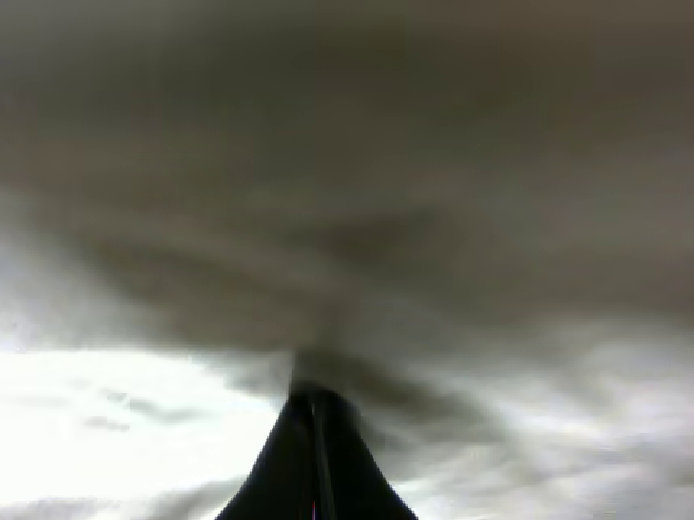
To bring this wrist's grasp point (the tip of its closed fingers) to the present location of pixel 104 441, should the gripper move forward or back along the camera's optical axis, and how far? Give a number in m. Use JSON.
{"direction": "forward", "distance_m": 0.019}

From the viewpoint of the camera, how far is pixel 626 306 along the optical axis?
0.081 meters

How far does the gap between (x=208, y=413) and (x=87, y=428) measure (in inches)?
1.37

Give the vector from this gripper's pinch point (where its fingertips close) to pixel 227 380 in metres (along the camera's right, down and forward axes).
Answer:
(-0.018, -0.009, 0.003)

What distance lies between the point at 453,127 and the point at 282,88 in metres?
0.025

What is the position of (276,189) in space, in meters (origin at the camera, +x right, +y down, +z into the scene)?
(-0.011, -0.011, 0.075)

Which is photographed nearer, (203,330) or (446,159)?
(446,159)

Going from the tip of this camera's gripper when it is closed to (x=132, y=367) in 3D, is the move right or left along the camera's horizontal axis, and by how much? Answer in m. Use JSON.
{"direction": "left", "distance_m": 0.039}

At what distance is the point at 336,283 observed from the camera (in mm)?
83

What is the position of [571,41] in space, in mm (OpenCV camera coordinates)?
(29, -28, 63)

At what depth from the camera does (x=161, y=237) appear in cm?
8.1

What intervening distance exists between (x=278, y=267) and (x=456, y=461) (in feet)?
0.197

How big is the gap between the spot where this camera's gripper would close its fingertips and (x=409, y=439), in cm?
2.3

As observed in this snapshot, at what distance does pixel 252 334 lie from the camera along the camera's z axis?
9.1cm

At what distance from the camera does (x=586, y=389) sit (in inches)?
3.55

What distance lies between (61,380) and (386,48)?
9.9cm

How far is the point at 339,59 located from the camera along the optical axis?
6.5 centimetres

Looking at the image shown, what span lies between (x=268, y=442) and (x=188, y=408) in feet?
0.123

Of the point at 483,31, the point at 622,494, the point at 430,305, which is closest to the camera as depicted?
the point at 483,31

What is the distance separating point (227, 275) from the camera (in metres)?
0.084

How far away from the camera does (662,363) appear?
0.086 metres

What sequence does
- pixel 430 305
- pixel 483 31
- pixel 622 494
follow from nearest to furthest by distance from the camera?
1. pixel 483 31
2. pixel 430 305
3. pixel 622 494

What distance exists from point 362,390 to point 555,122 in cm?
6.0

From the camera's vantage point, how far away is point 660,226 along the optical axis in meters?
0.074

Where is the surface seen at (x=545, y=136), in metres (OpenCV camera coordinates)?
(0.028, -0.018, 0.069)

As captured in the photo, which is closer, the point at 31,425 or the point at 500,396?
the point at 500,396
